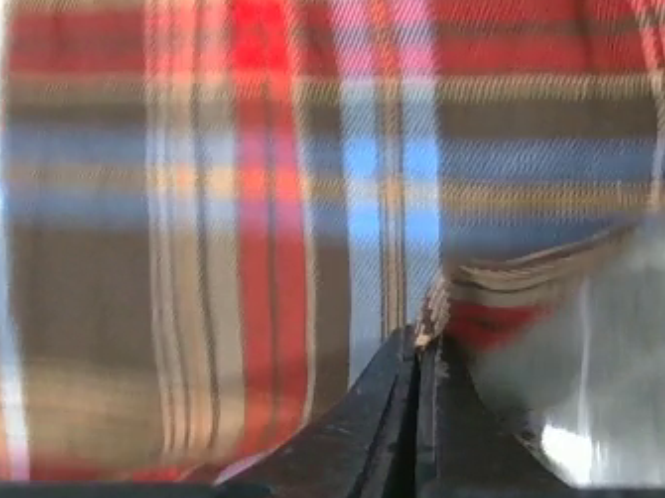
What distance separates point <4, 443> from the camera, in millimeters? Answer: Point <4, 443> sits about 210 mm away.
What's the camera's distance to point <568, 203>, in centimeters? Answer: About 14.3 cm from the camera.
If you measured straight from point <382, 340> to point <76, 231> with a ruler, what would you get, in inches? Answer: About 3.1 in.
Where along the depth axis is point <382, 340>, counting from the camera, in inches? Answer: Point <382, 340> sits about 6.4 in away.
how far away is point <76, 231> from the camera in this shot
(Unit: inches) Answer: It's roughly 7.6 in from the lens.
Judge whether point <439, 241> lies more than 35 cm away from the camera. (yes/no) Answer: No
